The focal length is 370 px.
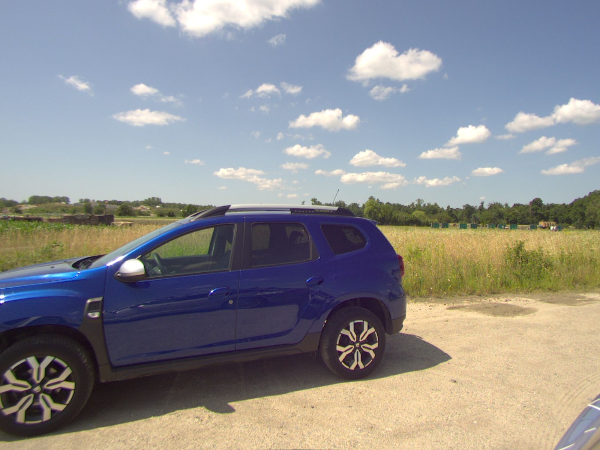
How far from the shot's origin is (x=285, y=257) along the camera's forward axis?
4945 millimetres

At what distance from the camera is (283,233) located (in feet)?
16.1

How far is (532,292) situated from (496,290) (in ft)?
2.56

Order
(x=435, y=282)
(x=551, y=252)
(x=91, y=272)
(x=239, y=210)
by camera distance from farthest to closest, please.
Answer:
(x=551, y=252) > (x=435, y=282) > (x=239, y=210) > (x=91, y=272)

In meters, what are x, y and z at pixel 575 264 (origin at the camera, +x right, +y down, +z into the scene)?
(8.08, 1.10, 10.92)

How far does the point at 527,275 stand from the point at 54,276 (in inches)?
393

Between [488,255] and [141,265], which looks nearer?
[141,265]

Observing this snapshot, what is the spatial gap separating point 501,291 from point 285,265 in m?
6.24

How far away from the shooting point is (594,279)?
32.4 feet

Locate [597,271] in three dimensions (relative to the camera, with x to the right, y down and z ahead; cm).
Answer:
(837, 126, 1049)

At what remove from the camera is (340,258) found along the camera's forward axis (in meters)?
3.69

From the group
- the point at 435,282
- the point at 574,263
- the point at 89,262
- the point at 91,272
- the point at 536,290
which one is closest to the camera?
the point at 91,272

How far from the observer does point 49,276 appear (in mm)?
2799

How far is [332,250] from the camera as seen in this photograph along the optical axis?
3.71 metres

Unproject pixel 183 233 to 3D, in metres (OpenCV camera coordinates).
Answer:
(-1.07, 0.07, 3.39)

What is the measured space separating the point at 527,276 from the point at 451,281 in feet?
7.73

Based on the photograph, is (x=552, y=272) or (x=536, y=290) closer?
(x=536, y=290)

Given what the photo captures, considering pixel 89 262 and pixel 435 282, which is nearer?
pixel 89 262

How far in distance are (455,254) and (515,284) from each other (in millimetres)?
1576

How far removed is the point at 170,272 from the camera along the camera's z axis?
442cm

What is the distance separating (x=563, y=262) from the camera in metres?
11.2

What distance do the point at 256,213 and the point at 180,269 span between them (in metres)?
1.61

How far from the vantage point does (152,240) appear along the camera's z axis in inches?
124
